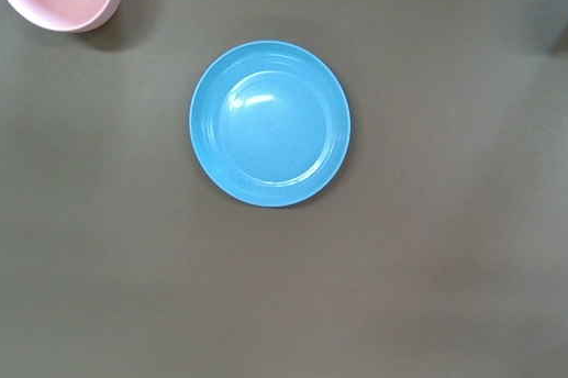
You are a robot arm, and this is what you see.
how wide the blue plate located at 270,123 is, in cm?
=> Roughly 20.2 cm.
